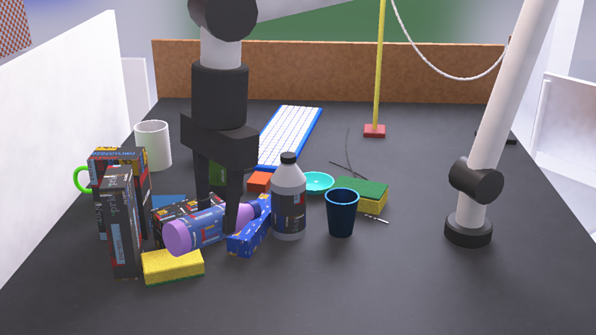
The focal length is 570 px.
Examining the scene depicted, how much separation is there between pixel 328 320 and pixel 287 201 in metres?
0.250

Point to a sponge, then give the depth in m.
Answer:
(171, 267), 0.958 m

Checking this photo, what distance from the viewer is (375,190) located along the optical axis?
118.7cm

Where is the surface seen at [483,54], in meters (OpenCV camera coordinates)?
(0.566, -0.343, 1.726)

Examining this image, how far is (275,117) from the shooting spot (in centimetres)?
163.4

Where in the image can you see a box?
[122,221]

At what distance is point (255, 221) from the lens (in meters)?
1.075

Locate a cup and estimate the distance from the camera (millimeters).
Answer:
(341,212), 1060 millimeters

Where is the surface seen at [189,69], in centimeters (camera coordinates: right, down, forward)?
(-34.5, -31.1, 179.7)

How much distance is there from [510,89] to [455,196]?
34.3cm

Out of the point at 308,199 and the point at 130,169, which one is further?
the point at 308,199

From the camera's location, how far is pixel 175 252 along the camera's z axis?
78.3 centimetres

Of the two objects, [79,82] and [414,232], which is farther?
[79,82]

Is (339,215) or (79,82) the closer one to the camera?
(339,215)

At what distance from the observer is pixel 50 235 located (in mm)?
1101

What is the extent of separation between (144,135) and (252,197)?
0.991ft

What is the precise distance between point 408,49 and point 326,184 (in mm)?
663

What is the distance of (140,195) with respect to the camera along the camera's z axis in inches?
41.11

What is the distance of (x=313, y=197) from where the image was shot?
1.243 meters

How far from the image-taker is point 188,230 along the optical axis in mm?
773

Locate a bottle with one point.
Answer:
[288,199]
